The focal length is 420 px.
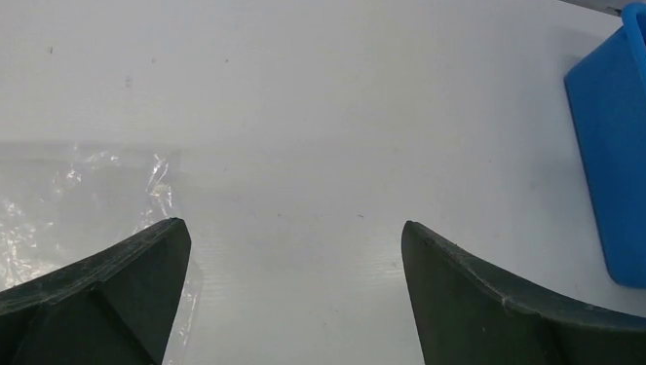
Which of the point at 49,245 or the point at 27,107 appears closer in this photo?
the point at 49,245

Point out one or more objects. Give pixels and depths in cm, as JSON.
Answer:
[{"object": "blue bin", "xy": [614, 159], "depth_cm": 56.5}]

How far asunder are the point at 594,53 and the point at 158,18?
58.1 centimetres

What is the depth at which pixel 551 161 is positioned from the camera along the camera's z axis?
596mm

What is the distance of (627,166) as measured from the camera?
1.782 feet

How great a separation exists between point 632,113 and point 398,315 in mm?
400

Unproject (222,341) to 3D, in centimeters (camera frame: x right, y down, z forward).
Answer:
(-8.7, 13.7, 36.1)

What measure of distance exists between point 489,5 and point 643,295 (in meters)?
0.467

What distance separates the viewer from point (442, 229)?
0.489m

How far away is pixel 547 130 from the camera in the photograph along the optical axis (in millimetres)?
614

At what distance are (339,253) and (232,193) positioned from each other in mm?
123

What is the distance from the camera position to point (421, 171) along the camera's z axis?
1.653ft

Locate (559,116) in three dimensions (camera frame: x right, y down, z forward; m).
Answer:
(0.350, -0.098, 0.635)

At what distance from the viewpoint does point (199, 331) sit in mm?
357

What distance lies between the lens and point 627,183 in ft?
1.783

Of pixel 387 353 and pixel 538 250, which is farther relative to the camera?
pixel 538 250

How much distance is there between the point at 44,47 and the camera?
38.2 centimetres

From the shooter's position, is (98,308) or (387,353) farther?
(387,353)
